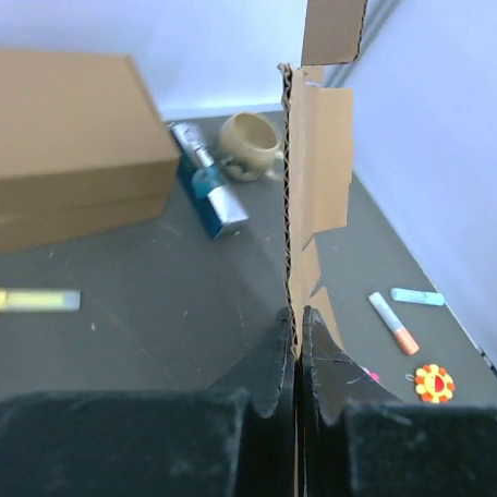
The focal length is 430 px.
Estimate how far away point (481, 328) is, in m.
0.85
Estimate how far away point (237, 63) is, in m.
0.73
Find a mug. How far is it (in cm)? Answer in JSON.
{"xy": [250, 144], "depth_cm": 70.7}
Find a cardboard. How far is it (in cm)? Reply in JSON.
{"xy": [48, 130], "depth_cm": 45.9}
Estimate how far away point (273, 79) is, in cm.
82.3
